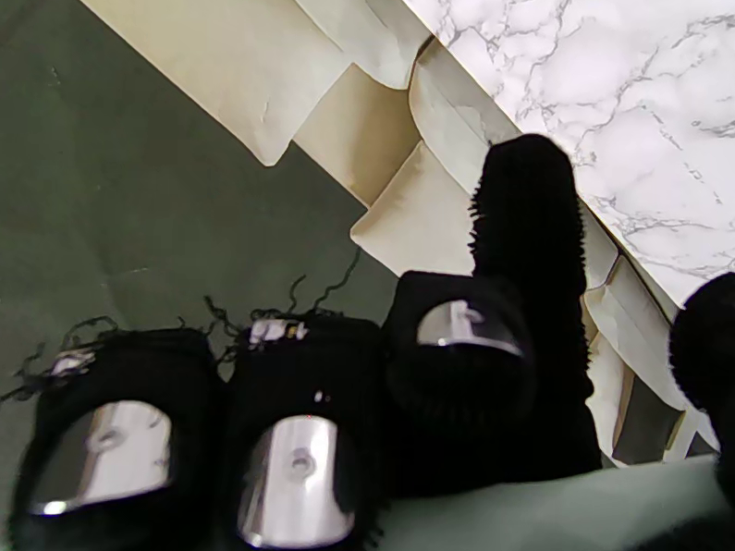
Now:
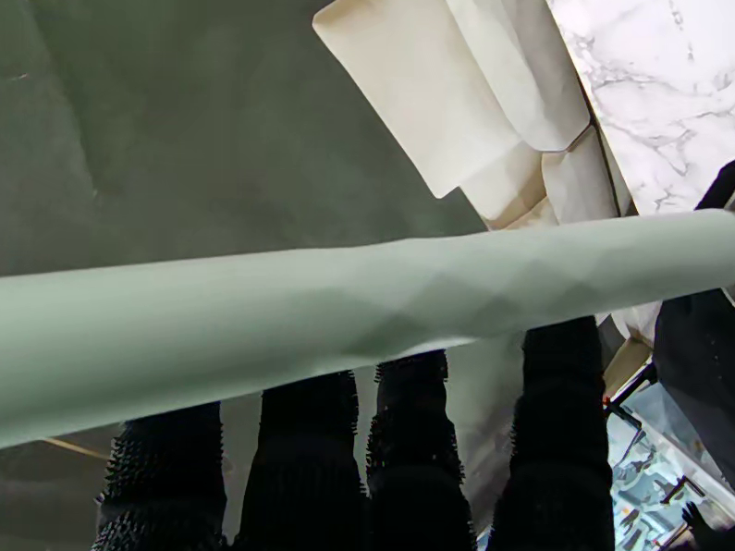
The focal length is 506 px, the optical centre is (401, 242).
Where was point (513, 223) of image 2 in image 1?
hidden
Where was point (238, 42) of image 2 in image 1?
[289, 270]
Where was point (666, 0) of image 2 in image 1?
[680, 162]
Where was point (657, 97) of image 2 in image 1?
[694, 236]
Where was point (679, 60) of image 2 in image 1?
[707, 205]
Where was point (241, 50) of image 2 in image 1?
[292, 276]
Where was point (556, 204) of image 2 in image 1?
[609, 336]
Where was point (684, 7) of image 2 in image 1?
[701, 166]
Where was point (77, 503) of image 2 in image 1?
out of view
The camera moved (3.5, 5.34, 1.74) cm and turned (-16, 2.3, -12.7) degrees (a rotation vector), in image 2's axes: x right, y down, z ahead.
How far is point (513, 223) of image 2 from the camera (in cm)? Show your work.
In image 1: hidden, so can't triangulate
Depth by eye ≈ 82.0 cm
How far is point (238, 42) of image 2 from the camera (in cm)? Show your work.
In image 1: (289, 270)
Lens distortion: small
With the camera's turn undone = (289, 270) rotated by (16, -2.3, 12.7) degrees = (276, 98)
Shift in y = 98 - 42 = 56 px
Pixels from centre = 98 - 242 = -144 px
Depth = (focal length · move down - pixels from centre · move ahead) / shift = (506 · 5.34 - (-144) · 1.74) / 56 = (2702.04 - (-250.56)) / 56 = 2952.6 / 56 = 52.7 cm
